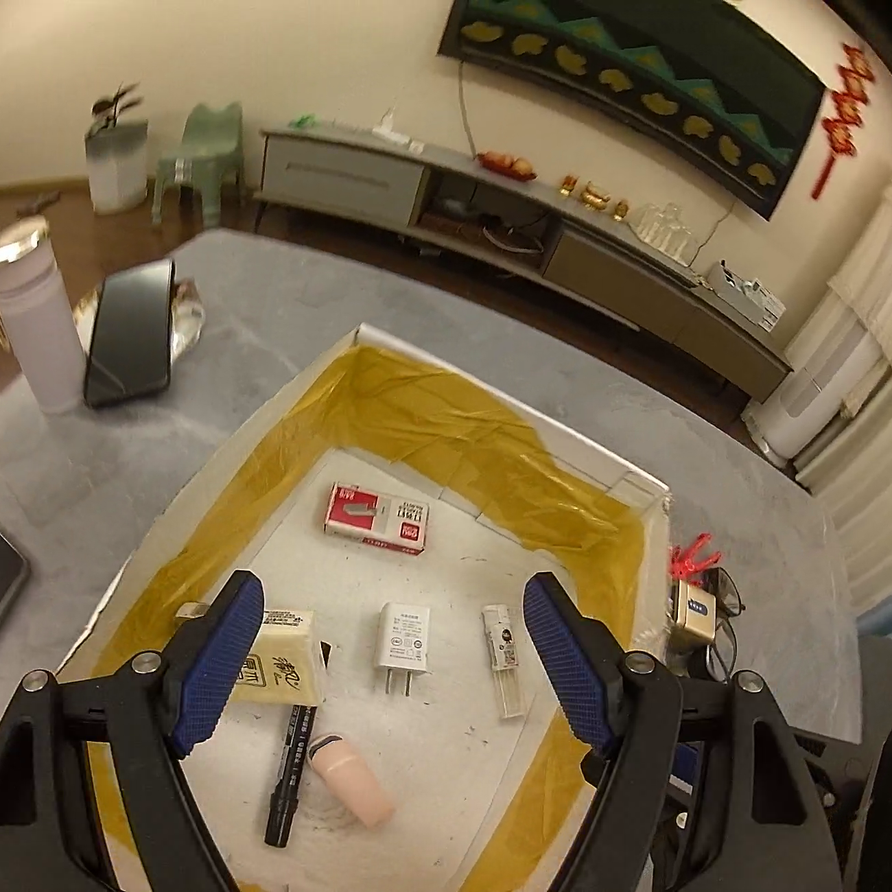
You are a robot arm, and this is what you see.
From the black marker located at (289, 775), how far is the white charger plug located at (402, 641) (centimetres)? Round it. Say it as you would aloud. Eleven centimetres
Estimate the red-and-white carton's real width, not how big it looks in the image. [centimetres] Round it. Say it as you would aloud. Four centimetres
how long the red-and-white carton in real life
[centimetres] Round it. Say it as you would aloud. Seven centimetres
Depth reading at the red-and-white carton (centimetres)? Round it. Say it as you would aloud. Twenty-nine centimetres
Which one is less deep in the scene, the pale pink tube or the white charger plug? The pale pink tube
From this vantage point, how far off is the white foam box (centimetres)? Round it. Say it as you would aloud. Twenty-one centimetres
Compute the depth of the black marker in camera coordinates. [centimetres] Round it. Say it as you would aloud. Eighteen centimetres
